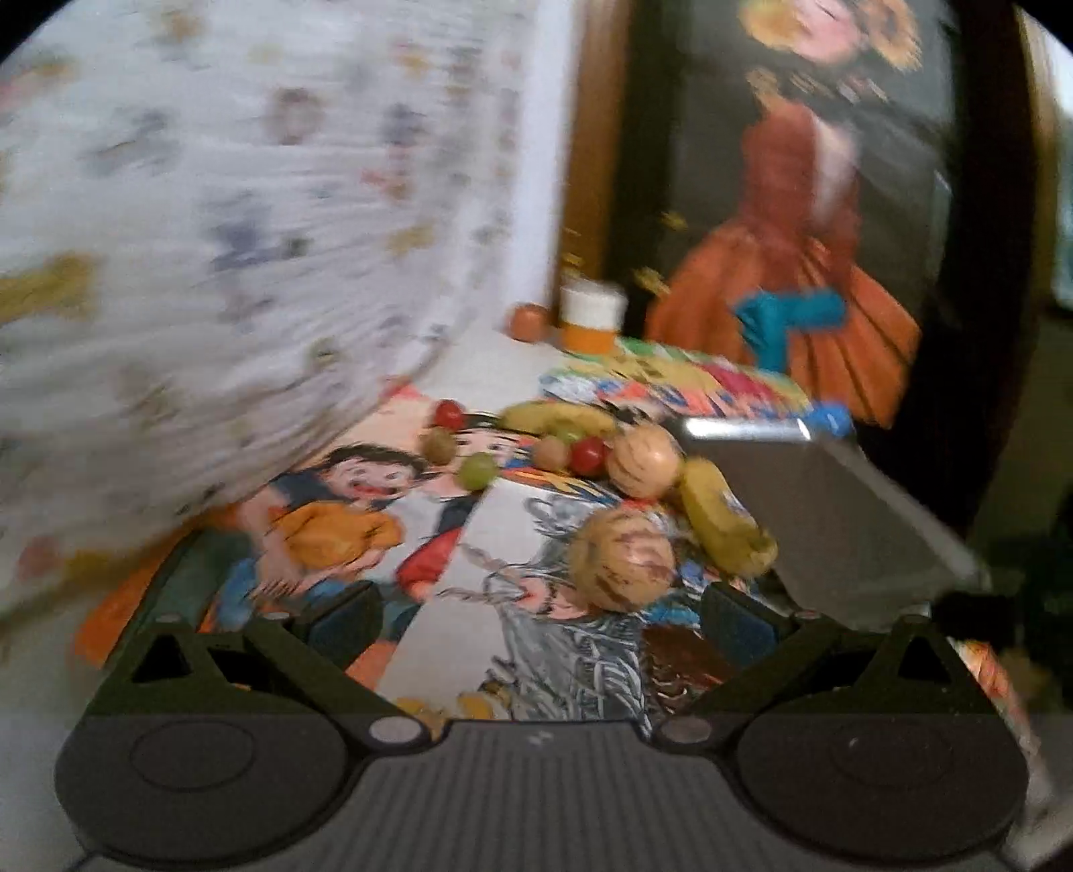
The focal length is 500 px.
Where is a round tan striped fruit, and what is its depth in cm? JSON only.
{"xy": [621, 561], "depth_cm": 22.2}
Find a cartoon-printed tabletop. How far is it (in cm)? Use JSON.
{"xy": [349, 510], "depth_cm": 29.5}
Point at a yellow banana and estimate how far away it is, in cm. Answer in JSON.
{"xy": [721, 524], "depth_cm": 28.2}
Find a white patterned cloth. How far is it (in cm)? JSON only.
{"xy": [235, 235], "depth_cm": 19.5}
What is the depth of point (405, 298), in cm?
39.1
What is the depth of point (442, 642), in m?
0.21
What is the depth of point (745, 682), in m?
0.07
